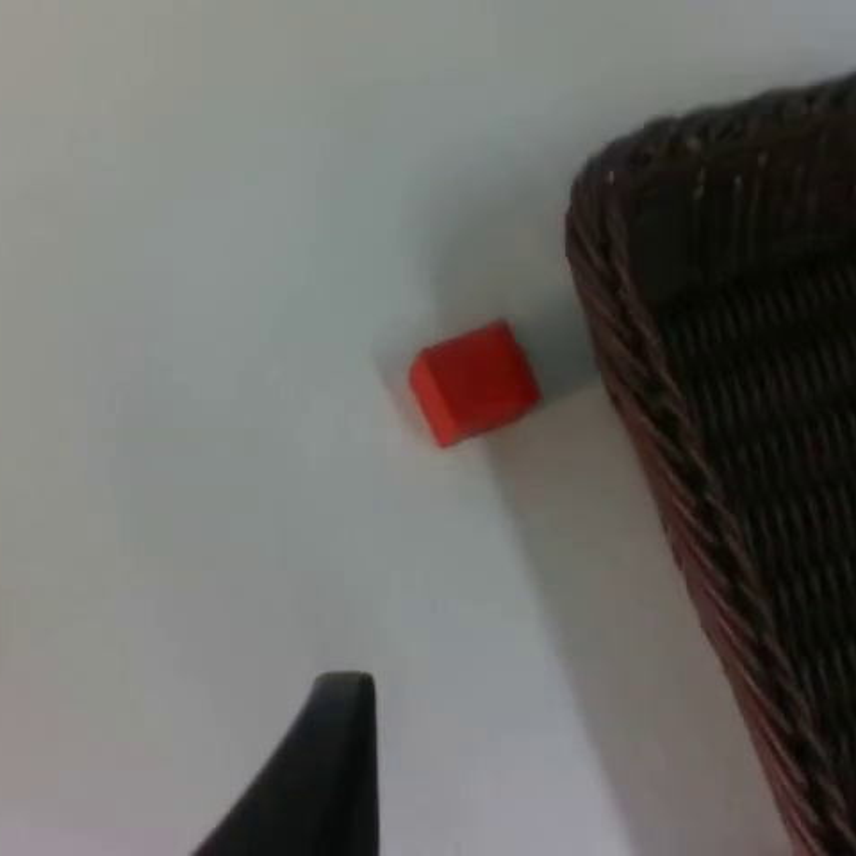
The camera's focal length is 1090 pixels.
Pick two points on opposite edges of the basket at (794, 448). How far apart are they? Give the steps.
Real span ≈ 19.6 cm
Edge pixels: (768, 93), (768, 783)
Span in the image = 783 - 93 = 690 px
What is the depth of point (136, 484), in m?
0.33
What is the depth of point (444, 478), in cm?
34.7
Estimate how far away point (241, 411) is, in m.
0.34
